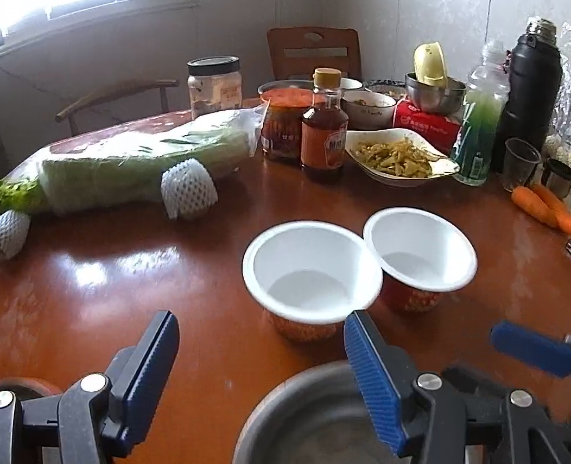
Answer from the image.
Q1. For point 524,385 and point 203,49, whose distance to the camera is larger?
[A] point 203,49
[B] point 524,385
A1. A

Q2. Depth comparison between point 16,130 and point 155,118: which is farther?
[A] point 155,118
[B] point 16,130
A2. B

Q3. How far away does point 511,149 sit from the point where this was shot?
[A] 44.6 cm
[B] 88.8 cm
A3. A

Q4. I'd like the distance from the camera to point 37,283.
[A] 52.0 cm
[B] 92.9 cm
[C] 29.1 cm
[D] 165.9 cm
A4. C

Q5. i need the depth for point 334,302
[A] 29.5 cm
[B] 14.4 cm
A5. A

